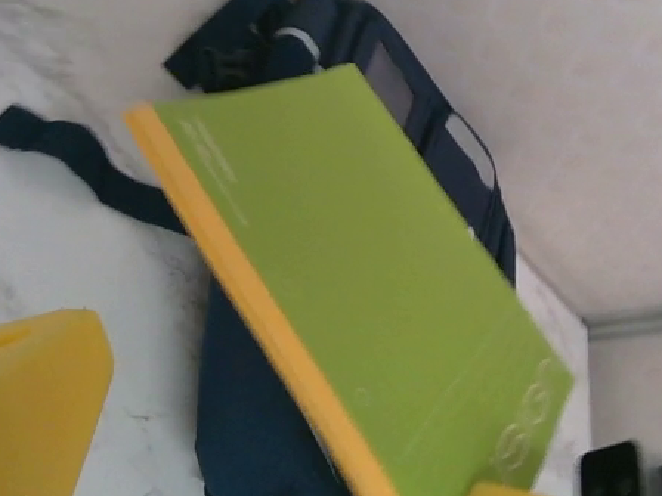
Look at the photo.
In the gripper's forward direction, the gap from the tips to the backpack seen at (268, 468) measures 126 mm.
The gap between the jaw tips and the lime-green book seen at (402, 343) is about 120 mm.
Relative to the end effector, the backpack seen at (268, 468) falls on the left.
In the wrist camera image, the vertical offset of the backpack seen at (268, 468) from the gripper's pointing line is 194 mm down.
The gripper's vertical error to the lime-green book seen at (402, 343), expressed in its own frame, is 77 mm down.
